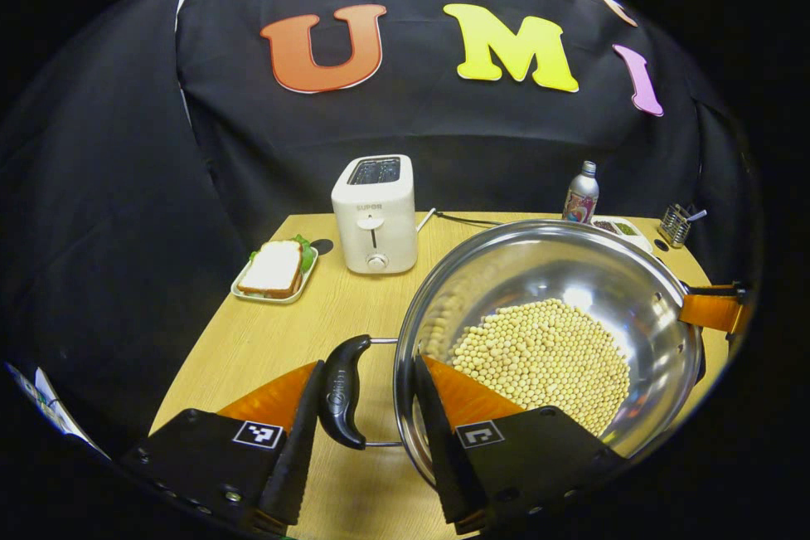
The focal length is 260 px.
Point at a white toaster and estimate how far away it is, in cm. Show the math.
Position in the image: (373, 197)
Opposite edges: (336, 217), (414, 212)
Apparent size = sqrt((414 - 336)**2 + (217 - 212)**2) = 78 px
True size ~ 11.0 cm
Distance = focal length * true size / apparent size = 260 * 11.0 / 78 = 36.7 cm
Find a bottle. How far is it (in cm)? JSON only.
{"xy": [583, 192], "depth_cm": 34.8}
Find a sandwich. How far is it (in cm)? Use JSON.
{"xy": [274, 273], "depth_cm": 40.2}
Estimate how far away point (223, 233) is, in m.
0.68
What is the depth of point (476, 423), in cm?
6.9
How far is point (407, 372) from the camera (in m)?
0.13
